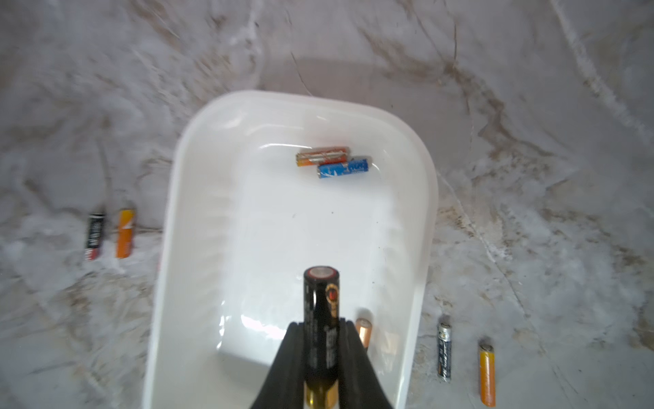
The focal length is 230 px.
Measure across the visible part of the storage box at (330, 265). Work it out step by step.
Actual size ≈ 16.5 cm
Edges: (163, 244), (426, 278)
Size in pixels = sqrt((426 - 163)^2 + (278 - 244)^2) = 265 px
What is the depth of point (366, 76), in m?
0.20
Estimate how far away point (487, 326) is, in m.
0.19
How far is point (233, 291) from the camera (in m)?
0.21
